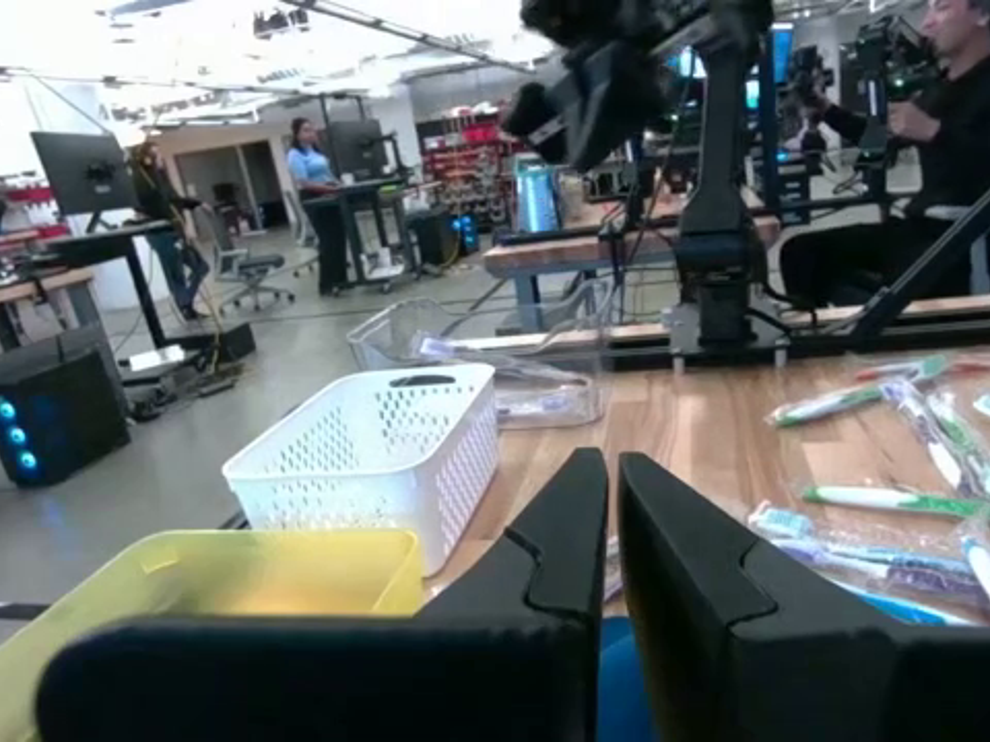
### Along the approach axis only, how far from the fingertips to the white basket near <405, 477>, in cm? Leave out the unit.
27.5

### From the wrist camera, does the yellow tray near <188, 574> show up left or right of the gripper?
left

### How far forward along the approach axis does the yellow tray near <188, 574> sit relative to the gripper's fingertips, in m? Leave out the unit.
0.253

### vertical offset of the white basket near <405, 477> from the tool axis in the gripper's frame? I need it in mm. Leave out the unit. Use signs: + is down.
146

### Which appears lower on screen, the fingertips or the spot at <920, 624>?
the spot at <920, 624>

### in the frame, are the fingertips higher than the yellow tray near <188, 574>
yes

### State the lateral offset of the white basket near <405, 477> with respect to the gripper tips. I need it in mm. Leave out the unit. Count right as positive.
-102

